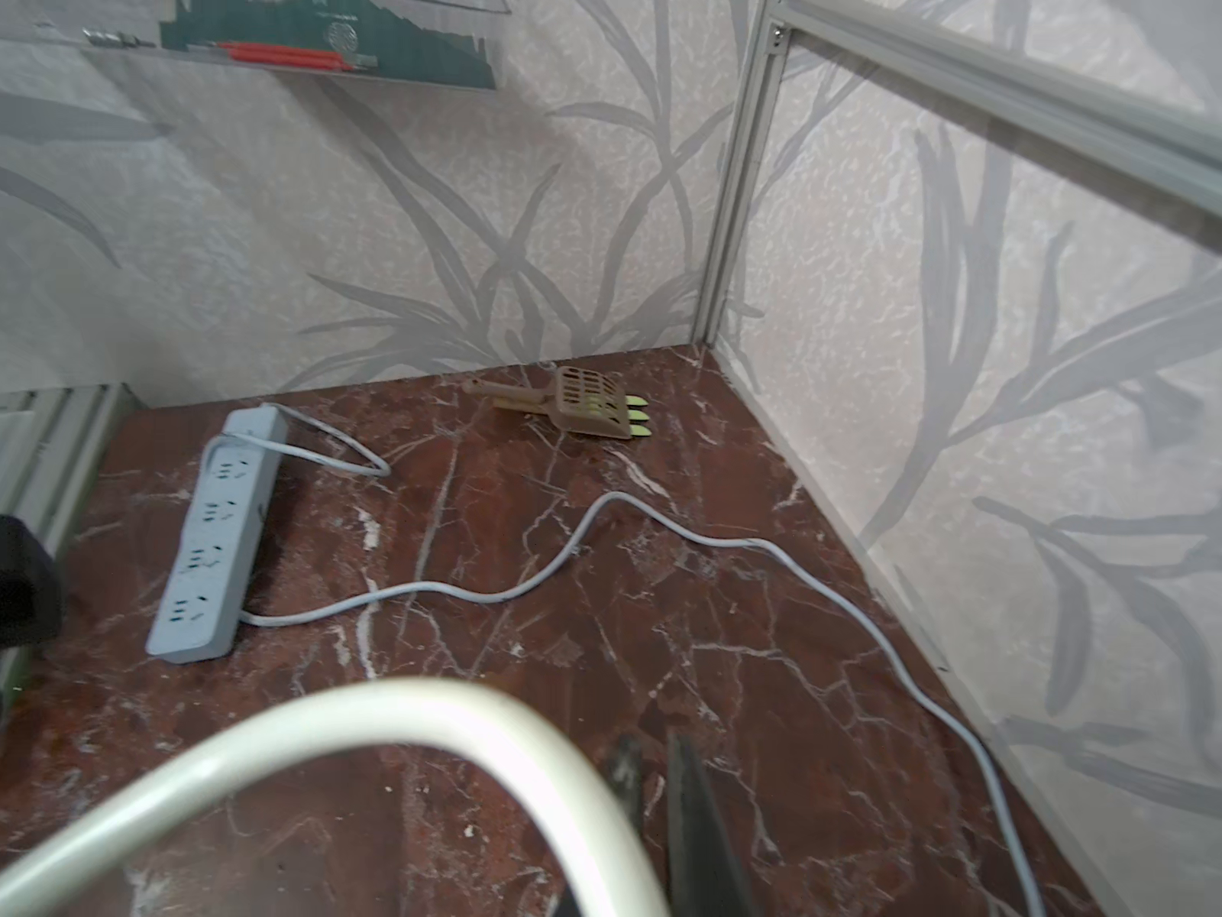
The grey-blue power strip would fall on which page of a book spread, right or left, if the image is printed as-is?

left

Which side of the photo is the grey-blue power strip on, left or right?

left

